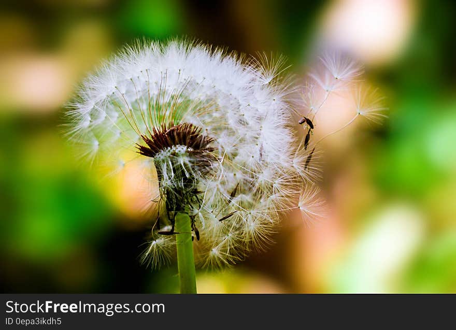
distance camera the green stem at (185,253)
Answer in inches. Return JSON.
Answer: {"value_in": 4}
